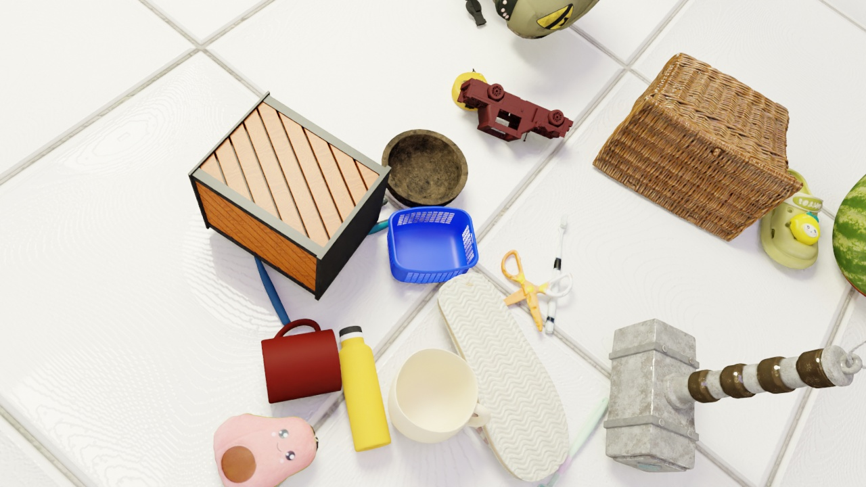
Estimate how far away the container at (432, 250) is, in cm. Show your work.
Opposite edges: (387, 244), (477, 244)
True size across the view ≈ 12.0 cm
Size in the image = 477 - 387 = 90 px
Focal length ≈ 620 px
Depth = focal length * true size / size in the image = 620 * 12.0 / 90 = 82.7 cm
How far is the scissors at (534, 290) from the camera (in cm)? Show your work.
Opposite edges: (505, 253), (566, 295)
True size across the view ≈ 10.1 cm
Size in the image = sqrt((566 - 505)^2 + (295 - 253)^2) = 74 px
Depth = focal length * true size / size in the image = 620 * 10.1 / 74 = 84.6 cm
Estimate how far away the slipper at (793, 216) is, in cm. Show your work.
Opposite edges: (796, 171), (784, 267)
True size across the view ≈ 15.2 cm
Size in the image = sqrt((796 - 784)^2 + (267 - 171)^2) = 97 px
Depth = focal length * true size / size in the image = 620 * 15.2 / 97 = 97.2 cm
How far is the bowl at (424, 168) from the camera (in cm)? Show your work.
Opposite edges: (382, 164), (467, 164)
True size across the view ≈ 12.0 cm
Size in the image = 467 - 382 = 85 px
Depth = focal length * true size / size in the image = 620 * 12.0 / 85 = 87.5 cm
